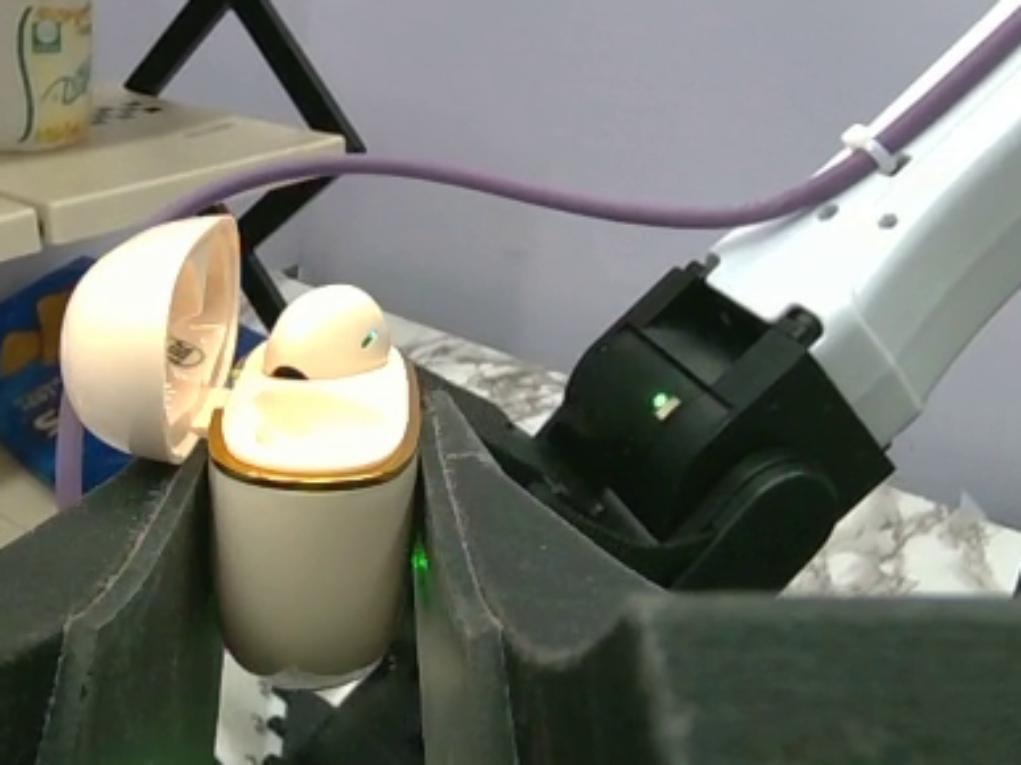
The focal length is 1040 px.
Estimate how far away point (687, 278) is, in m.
0.315
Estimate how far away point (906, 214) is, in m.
0.281
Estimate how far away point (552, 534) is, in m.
0.093
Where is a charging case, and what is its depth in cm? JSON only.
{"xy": [312, 457], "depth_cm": 10.4}
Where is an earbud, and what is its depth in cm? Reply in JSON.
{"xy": [328, 333], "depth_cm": 12.7}
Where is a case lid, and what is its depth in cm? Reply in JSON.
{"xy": [154, 312], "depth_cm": 10.6}
